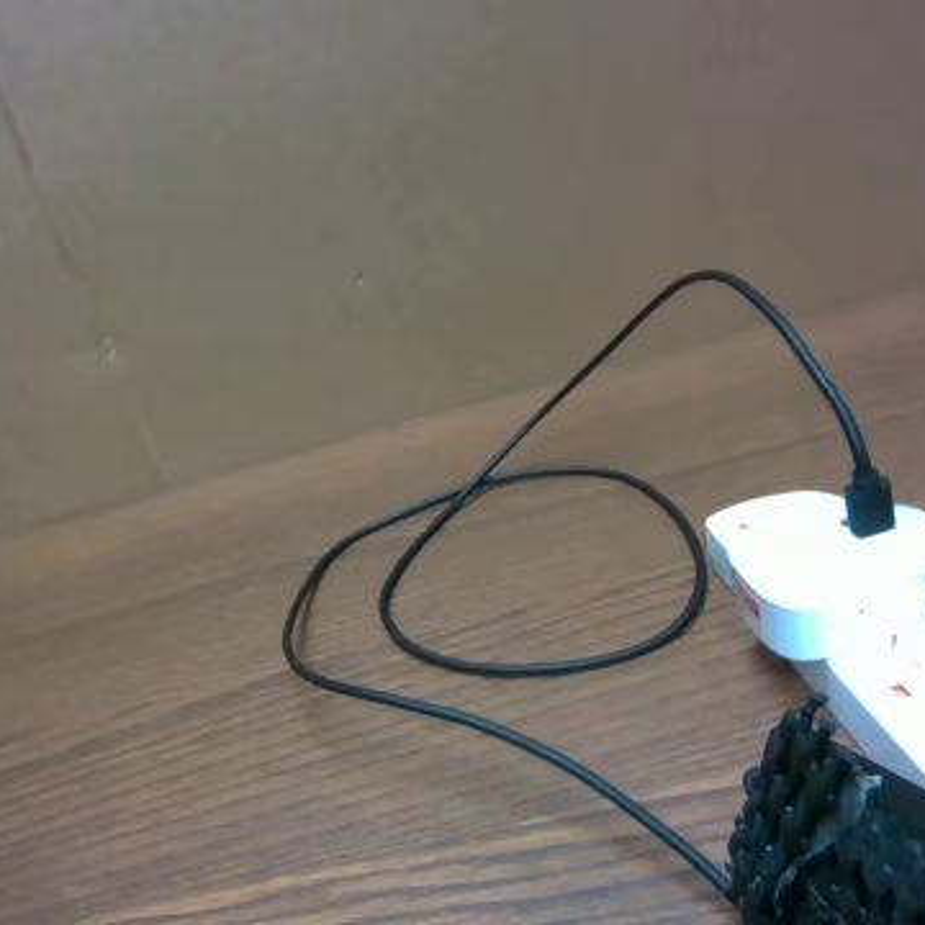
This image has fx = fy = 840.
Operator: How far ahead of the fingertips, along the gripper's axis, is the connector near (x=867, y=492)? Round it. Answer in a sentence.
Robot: To be level with the connector near (x=867, y=492), the gripper must still advance 19 centimetres.
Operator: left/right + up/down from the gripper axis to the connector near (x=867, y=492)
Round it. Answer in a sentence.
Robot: Aligning the claw with the connector near (x=867, y=492) in the tool frame takes 18 centimetres right and 6 centimetres down.
